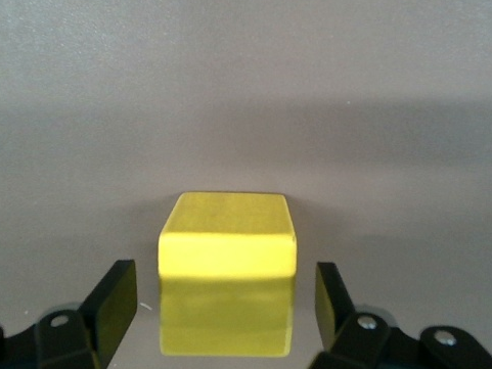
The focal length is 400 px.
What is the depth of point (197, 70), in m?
0.180
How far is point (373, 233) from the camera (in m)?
0.193
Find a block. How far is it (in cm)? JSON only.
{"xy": [226, 256], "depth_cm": 14.1}
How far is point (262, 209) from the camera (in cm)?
16.9
